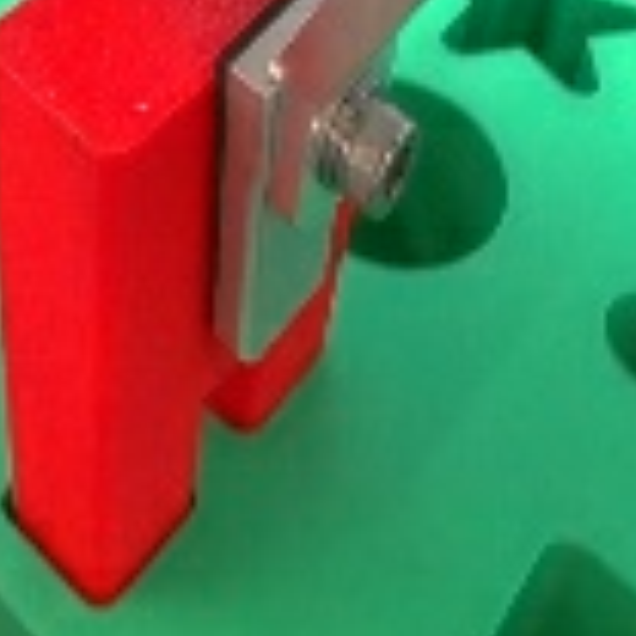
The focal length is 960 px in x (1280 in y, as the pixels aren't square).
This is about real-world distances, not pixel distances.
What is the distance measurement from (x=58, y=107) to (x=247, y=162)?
0.079 feet

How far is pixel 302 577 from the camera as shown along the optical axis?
0.162 m

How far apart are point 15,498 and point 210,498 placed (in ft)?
0.113

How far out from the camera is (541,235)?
21.9 cm

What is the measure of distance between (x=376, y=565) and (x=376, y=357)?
0.037 meters

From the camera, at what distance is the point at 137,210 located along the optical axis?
117 mm

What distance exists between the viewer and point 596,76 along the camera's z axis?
25.5cm

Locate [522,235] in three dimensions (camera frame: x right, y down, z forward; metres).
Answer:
(0.043, -0.013, 0.218)

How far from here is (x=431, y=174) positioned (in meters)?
0.252

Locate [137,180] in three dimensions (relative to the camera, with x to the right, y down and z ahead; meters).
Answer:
(-0.022, -0.012, 0.114)

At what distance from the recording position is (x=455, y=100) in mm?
241

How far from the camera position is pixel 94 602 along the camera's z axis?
0.498ft

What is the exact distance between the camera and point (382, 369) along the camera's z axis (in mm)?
191

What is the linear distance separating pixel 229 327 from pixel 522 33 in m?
0.186

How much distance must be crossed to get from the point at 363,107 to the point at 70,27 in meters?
0.037

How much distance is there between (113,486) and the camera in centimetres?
14.1

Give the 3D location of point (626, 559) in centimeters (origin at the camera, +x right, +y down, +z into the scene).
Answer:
(5.2, 3.2, 17.5)
